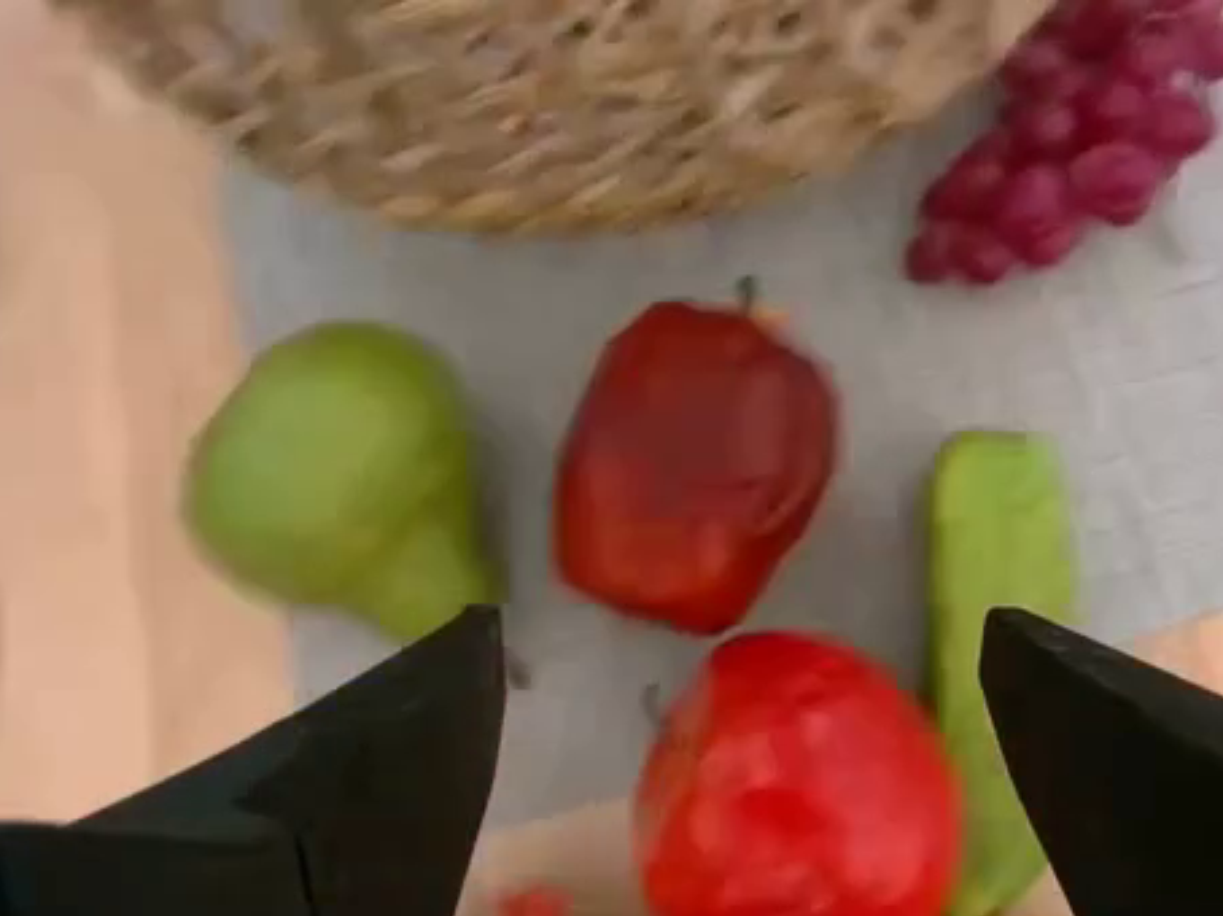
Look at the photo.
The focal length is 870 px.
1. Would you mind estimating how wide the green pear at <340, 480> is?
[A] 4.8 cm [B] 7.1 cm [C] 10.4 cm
[B] 7.1 cm
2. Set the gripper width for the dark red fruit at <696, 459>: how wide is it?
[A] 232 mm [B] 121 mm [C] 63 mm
[C] 63 mm
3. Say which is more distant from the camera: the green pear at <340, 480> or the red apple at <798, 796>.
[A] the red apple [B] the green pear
[B] the green pear
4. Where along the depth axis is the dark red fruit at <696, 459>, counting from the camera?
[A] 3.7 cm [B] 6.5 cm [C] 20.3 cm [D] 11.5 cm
[C] 20.3 cm
